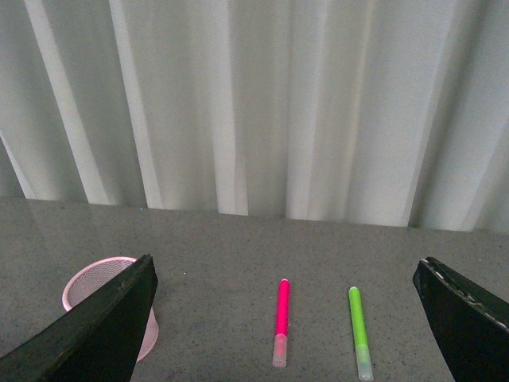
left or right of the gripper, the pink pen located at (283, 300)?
right
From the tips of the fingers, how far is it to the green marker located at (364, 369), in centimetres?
32.5 cm
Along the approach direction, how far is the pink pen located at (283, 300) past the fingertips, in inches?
9.1 in
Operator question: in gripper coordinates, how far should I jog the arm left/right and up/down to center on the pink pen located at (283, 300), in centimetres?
right by 3.1 cm, then down by 27.6 cm
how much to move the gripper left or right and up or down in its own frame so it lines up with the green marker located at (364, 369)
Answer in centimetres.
right by 11.4 cm, then down by 27.5 cm
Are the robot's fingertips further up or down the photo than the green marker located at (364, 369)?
up
